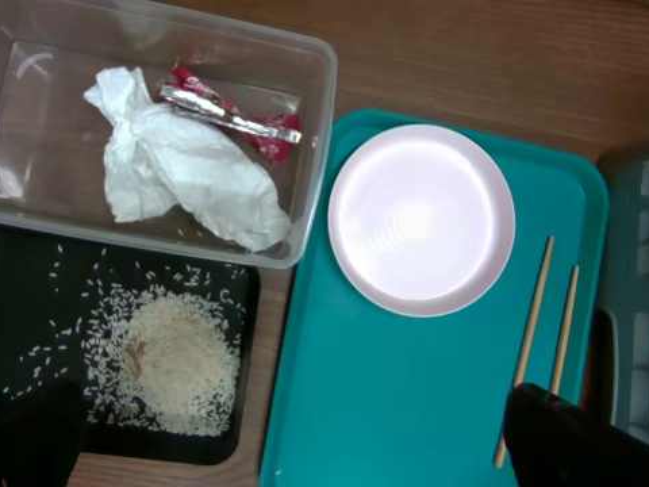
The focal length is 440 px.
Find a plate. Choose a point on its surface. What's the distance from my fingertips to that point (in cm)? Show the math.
Where the fingertips would meet: pixel (294, 400), depth ≈ 9.5 cm
Plate: pixel (421, 200), depth ≈ 44.4 cm
Forward = object depth - fingertip depth = 44.4 - 9.5 = 34.9 cm
Right of the fingertips ≈ 12.4 cm
Down from the fingertips ≈ -7.8 cm
Straight-line distance = √(forward² + right² + down²) = √(34.9² + 12.4² + (-7.8)²) = 37.8 cm
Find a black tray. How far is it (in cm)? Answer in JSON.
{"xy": [18, 302], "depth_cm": 40.7}
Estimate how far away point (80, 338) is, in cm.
41.1
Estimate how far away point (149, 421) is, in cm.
41.5
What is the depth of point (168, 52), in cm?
40.0
